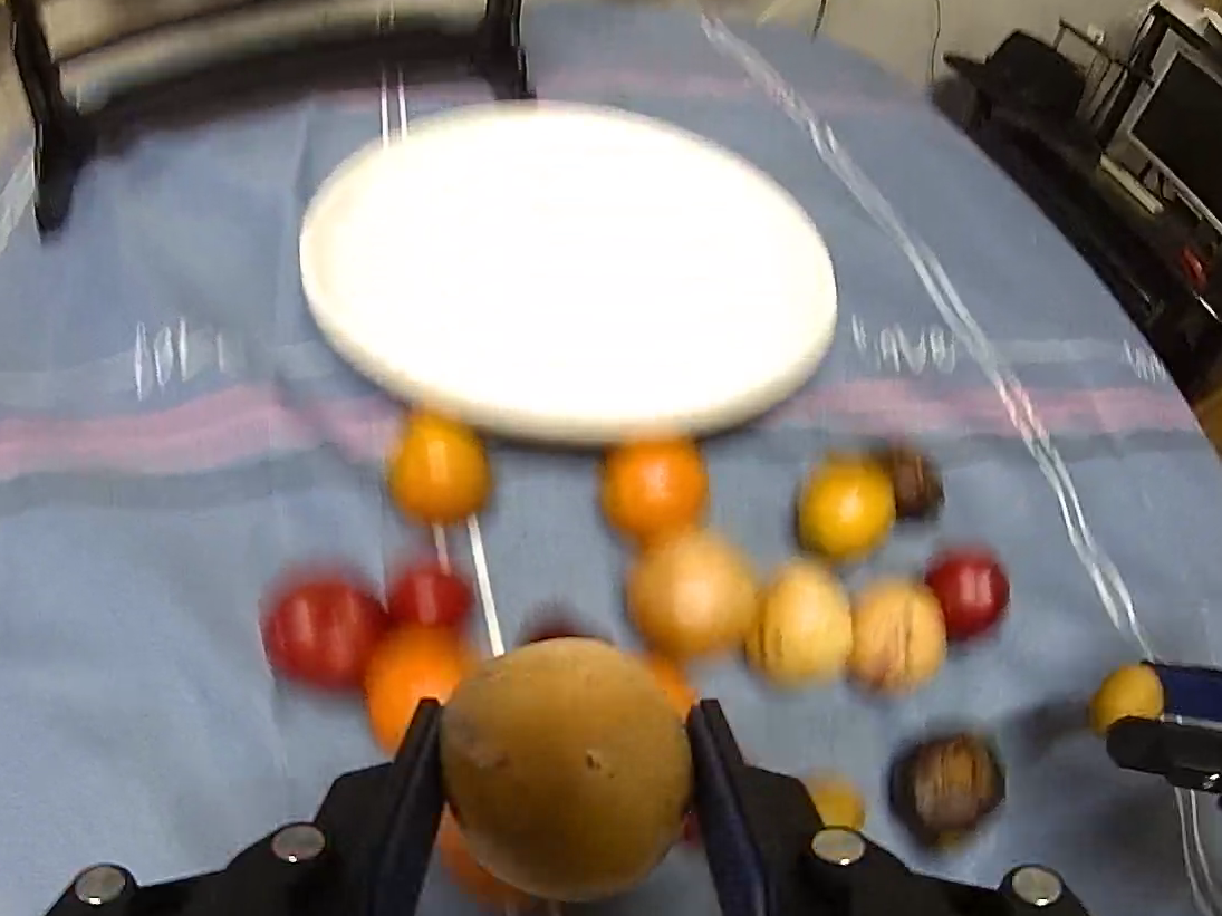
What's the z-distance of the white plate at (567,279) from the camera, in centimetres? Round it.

32 cm

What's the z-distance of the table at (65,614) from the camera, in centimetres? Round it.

21 cm

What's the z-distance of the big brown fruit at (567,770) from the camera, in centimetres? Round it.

10 cm

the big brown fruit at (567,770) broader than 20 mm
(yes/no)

Yes

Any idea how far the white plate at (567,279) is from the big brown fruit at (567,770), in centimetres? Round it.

27 cm

